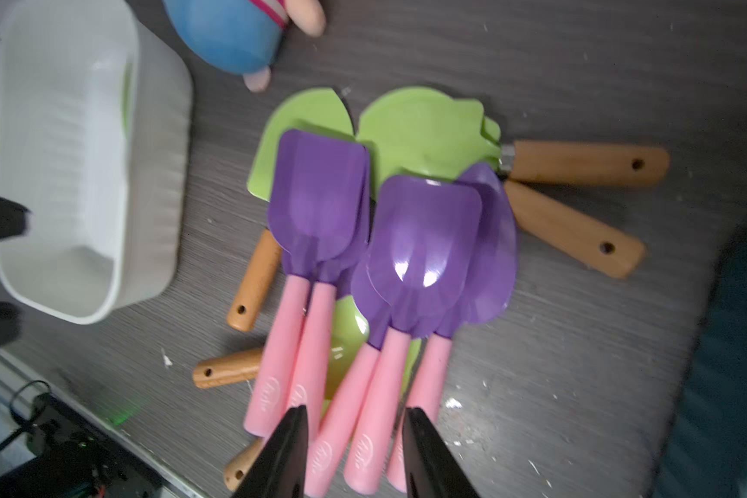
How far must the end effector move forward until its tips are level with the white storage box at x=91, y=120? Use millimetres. 273 mm
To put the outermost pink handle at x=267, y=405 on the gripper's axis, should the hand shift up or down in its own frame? down
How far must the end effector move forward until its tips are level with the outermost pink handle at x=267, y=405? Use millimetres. 68 mm
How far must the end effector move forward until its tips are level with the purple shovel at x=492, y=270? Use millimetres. 101 mm
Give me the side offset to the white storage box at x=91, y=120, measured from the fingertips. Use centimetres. left: 29 cm
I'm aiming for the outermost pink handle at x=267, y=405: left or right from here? left
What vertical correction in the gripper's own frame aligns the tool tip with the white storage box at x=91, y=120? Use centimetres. up: 7 cm
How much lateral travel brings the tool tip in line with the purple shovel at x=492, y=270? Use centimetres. right: 8 cm
